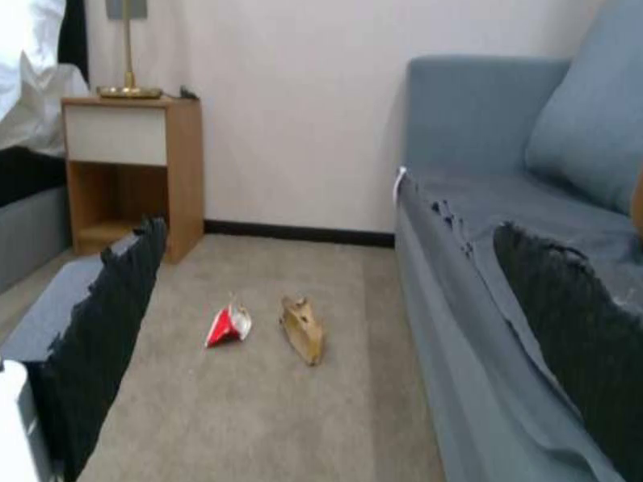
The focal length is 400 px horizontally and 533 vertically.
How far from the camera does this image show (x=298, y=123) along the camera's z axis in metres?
1.61

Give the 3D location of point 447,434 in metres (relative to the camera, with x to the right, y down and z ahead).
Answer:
(0.205, 0.238, 0.660)

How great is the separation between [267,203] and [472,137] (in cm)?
81.9

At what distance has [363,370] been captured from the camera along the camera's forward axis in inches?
38.47

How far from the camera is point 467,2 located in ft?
4.86

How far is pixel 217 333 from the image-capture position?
101.7 cm

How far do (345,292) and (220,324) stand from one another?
447mm

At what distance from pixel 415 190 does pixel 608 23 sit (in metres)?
0.69

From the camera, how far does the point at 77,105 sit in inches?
51.27

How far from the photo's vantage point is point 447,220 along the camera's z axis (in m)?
0.79

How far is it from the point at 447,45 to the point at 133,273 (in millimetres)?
1612

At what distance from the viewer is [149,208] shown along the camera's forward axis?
1619mm

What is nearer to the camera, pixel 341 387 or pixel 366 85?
pixel 341 387

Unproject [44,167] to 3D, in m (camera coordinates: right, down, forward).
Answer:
(-0.991, -0.197, 1.346)

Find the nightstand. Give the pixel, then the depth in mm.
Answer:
[126, 177], 1615 mm

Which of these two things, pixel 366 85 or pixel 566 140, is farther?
pixel 366 85

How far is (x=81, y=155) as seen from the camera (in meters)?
1.34

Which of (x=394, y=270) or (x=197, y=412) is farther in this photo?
(x=394, y=270)
